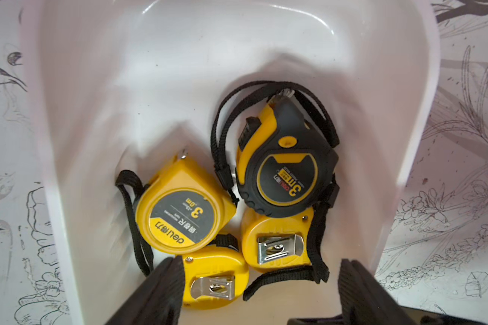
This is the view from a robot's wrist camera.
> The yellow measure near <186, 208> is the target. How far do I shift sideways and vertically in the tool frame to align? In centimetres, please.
Move 5.1cm to the left and 2.5cm down.
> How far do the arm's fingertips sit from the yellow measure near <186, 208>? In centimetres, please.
Close to 8.2cm.
